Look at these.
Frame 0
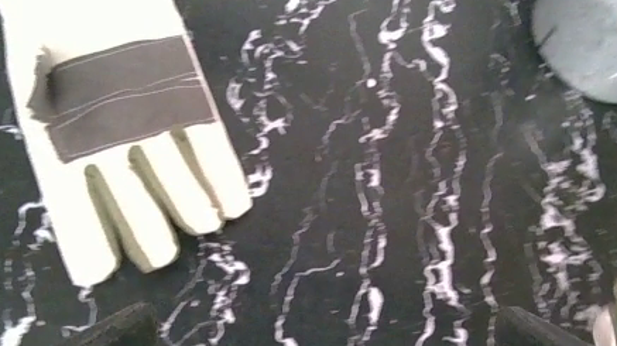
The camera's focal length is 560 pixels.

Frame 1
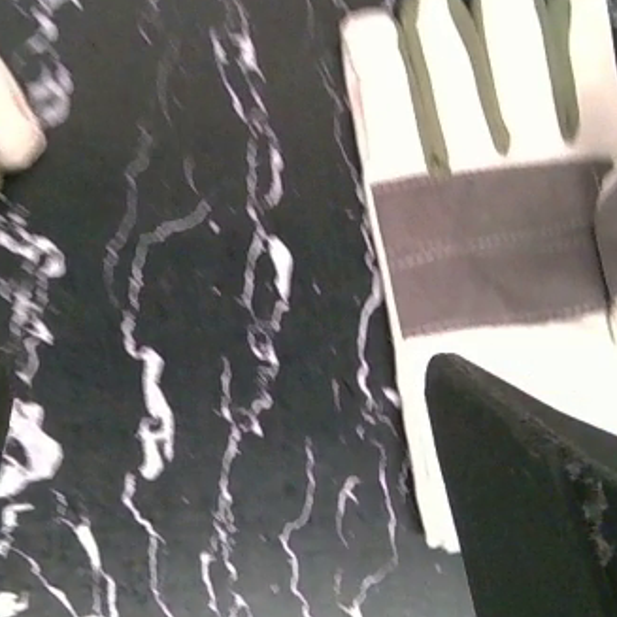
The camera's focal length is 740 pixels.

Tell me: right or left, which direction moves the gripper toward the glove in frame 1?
right
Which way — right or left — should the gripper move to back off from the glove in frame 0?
right
